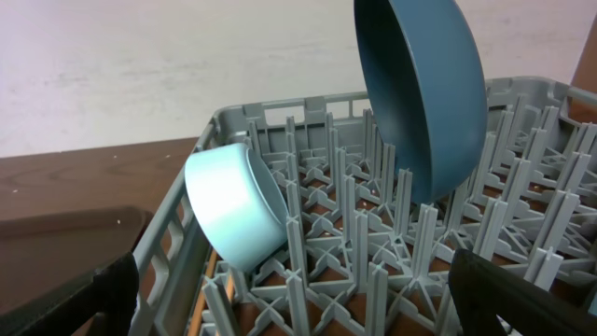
Pixel [179, 67] and pixel [314, 134]: which of them is farther from the lens? Answer in a sentence. -> That would be pixel [179, 67].
How far away does pixel [511, 143] sit from the point where this was shot (centimetres)? Tell me briefly. -> Somewhere near 44.1 cm.
What's the camera's distance to pixel [92, 131] (centimetres)? Tell me briefly. -> Roughly 61.3 cm.
How far is pixel [320, 93] from me, looking through this camera (centimetres)? Tell me briefly. -> 59.1 cm, roughly.
Need depth of pixel [236, 152] from the camera. I need it in centimetres. Tell me briefly. -> 24.9 cm or so.
